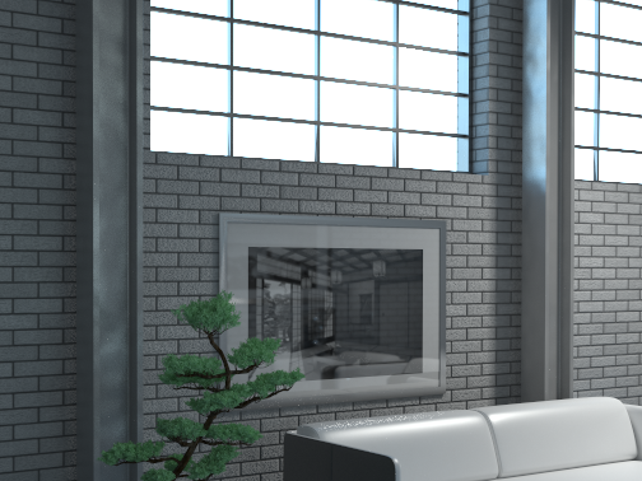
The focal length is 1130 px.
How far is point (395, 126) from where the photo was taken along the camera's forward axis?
6.62 meters

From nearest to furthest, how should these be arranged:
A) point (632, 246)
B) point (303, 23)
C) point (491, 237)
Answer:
point (303, 23), point (491, 237), point (632, 246)

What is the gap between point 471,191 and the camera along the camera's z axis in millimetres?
6696

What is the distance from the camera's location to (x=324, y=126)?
636 centimetres

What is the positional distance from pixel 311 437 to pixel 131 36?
2023 mm

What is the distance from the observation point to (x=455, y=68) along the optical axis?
690cm

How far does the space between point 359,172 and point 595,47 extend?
2.30m

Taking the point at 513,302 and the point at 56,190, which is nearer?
the point at 56,190

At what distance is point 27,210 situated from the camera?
5.21 metres

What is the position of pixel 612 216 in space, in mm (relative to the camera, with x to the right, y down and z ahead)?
(1909, -154, 7364)

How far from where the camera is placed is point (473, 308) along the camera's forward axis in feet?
21.9

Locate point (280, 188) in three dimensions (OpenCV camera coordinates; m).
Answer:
(-0.21, -0.27, 5.96)

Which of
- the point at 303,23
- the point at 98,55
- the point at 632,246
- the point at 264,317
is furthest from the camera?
the point at 632,246

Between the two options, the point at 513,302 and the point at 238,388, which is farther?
the point at 513,302

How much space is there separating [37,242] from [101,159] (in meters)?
0.49

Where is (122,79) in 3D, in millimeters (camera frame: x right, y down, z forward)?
(-907, -737, 5251)

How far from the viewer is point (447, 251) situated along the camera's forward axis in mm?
6583

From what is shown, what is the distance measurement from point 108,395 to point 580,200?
11.3 feet

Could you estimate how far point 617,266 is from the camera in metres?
7.39

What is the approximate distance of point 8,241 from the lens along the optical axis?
203 inches

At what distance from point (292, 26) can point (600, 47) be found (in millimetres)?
2452

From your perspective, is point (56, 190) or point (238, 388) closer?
point (238, 388)

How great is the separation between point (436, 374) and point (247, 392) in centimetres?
237
